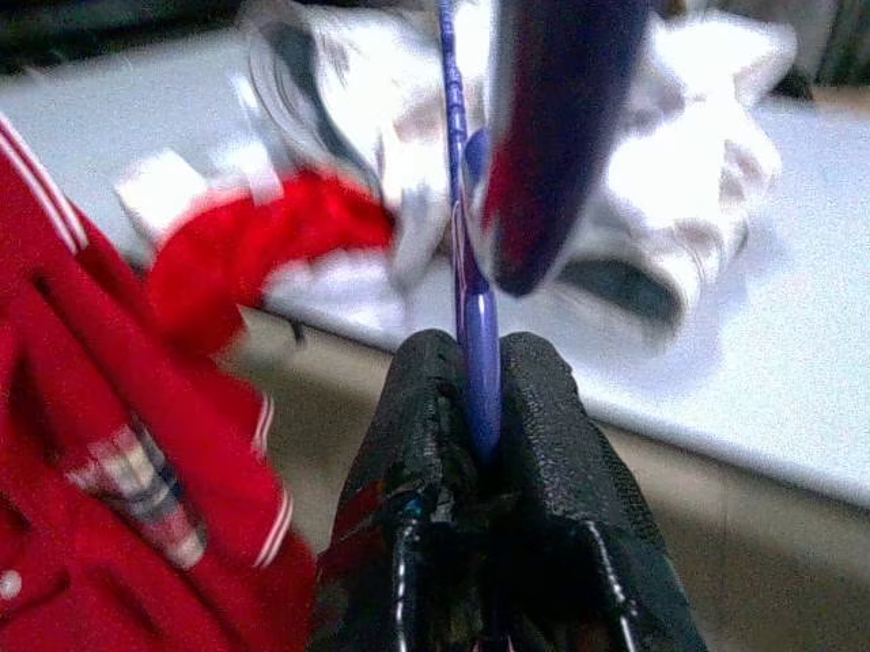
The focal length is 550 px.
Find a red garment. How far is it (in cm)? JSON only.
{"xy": [212, 268], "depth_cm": 29.6}
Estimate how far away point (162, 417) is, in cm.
28.0
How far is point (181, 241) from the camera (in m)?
0.307
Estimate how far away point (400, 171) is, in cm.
31.7
